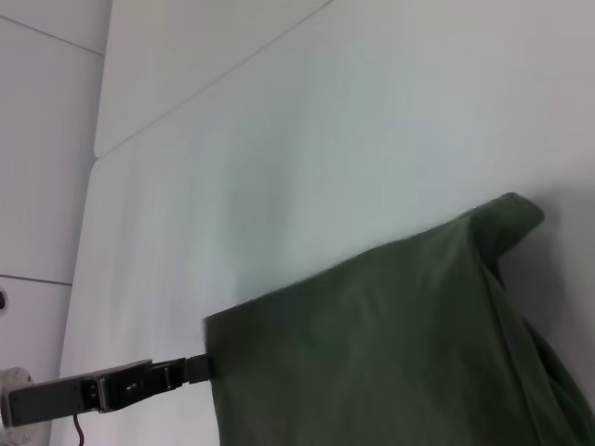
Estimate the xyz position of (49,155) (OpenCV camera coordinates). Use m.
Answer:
(-0.406, -0.110, 0.910)

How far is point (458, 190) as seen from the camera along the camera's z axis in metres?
0.332

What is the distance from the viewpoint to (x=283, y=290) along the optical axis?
0.434 meters

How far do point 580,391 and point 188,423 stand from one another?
36.4 cm

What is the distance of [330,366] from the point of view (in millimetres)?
372

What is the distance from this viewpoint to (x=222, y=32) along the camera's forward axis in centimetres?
62.3

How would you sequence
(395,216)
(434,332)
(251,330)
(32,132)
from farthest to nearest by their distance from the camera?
1. (32,132)
2. (251,330)
3. (395,216)
4. (434,332)

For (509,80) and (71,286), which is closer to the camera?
(509,80)

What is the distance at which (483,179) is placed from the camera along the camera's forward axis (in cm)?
32.0

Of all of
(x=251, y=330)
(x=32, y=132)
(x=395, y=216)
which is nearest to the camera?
(x=395, y=216)

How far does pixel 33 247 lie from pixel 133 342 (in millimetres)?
335

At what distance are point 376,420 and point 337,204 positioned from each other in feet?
0.505

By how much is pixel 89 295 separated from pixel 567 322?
2.307 feet

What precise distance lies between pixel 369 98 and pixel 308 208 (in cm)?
9.6

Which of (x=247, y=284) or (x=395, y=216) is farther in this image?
(x=247, y=284)

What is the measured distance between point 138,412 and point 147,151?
324 millimetres

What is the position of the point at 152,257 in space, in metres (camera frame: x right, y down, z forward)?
(-0.177, 0.039, 0.662)

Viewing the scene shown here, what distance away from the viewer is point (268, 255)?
0.471 metres

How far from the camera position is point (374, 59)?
415 mm

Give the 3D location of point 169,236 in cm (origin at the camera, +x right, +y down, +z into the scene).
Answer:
(-15.0, 1.4, 63.4)

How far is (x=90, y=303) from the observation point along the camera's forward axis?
0.809 metres

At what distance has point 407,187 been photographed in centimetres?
36.3

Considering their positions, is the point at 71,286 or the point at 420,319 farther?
the point at 71,286
